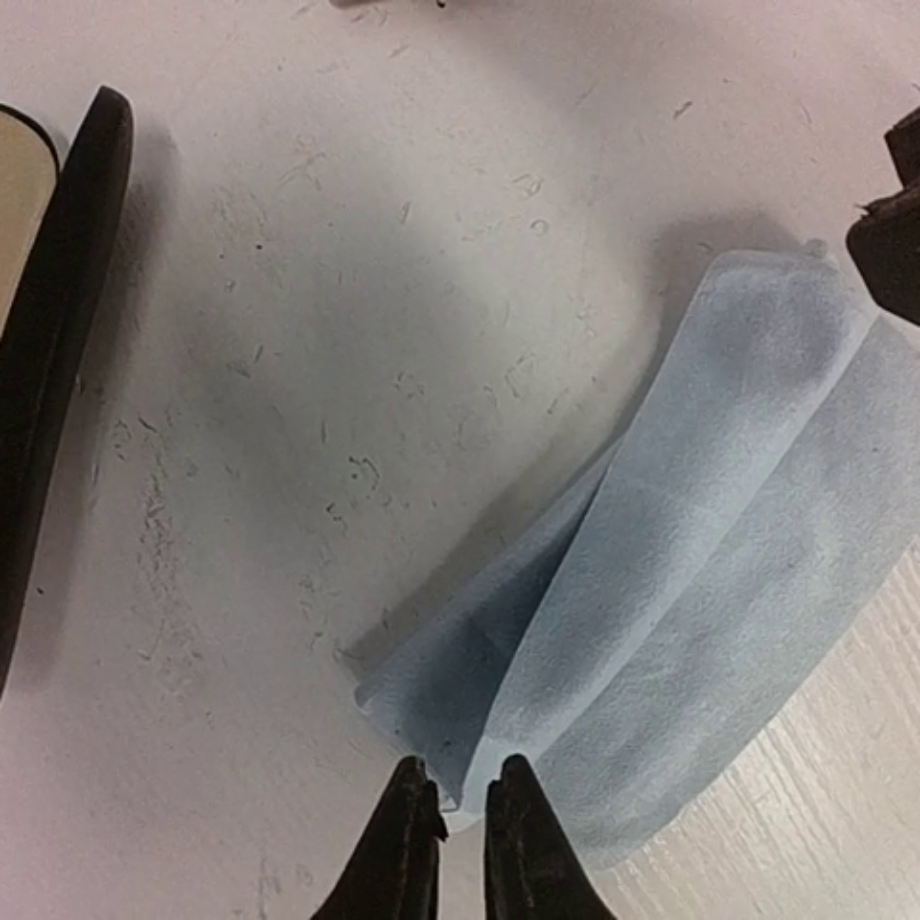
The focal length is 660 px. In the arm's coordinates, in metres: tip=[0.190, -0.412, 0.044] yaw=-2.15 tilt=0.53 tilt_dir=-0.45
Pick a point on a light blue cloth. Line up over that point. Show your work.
Light blue cloth: at (629, 643)
Where the gripper would land: (479, 716)
Offset right in the picture ≈ 0.029 m
Offset up in the picture ≈ 0.018 m
Picture right, in the arm's axes = (cos(yaw), sin(yaw)) = (cos(-2.15), sin(-2.15)) = (-0.547, -0.837)
Picture up, in the arm's axes = (-sin(yaw), cos(yaw)) = (0.837, -0.547)
Move = offset right × picture right + offset up × picture up = 0.029 × (-0.547, -0.837) + 0.018 × (0.837, -0.547) = (-0.001, -0.034) m
New position = tip + move = (0.190, -0.412) + (-0.001, -0.034) = (0.189, -0.446) m
Length of the move = √((-0.001)² + (-0.034)²) = 0.034 m
Lined up already (within 0.02 m)? 0.034 ≥ 0.02, so no
